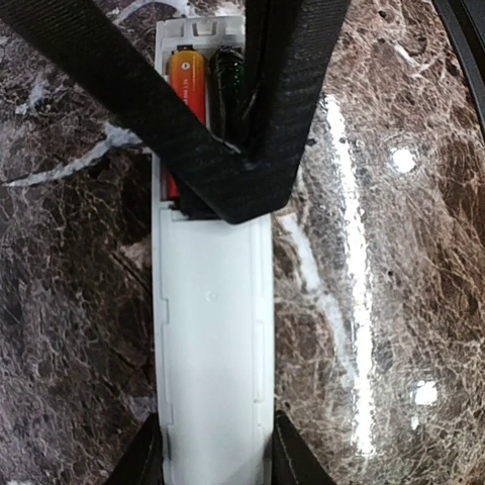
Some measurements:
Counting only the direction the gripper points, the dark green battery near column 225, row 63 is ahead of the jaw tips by 1.4 inches.
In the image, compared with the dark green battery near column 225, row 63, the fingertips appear lower.
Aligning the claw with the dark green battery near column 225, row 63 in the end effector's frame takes 0.1 inches to the right and 3.8 inches up.
